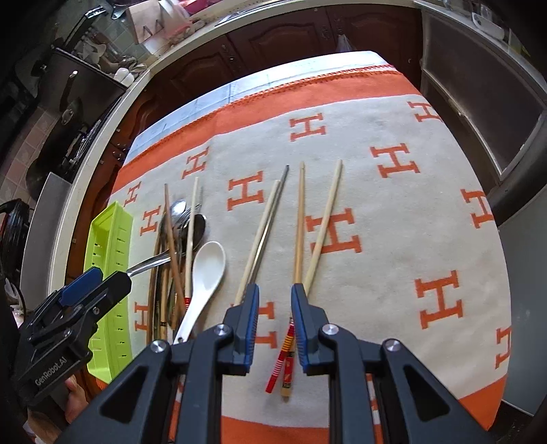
**Estimate how far from the lens the point at (378,366) is. Reply in plain English.**
Maybe 0.062 m.

**What depth would a depth sensor at the camera report for the white ceramic spoon at (205,270)? Reply in plain English.**
0.217 m.

**From the camera's point of view, is the point at (121,343) or the lime-green tray at (109,239) farther away? Reply in plain English.**
The lime-green tray at (109,239) sits farther back.

**Camera distance of the point at (438,269)? Reply in plain English.**
I'd estimate 0.140 m.

**What's the additional depth of the point at (242,171) compared with the point at (290,367)? Reply in plain English.**
The point at (242,171) sits 0.096 m further back.

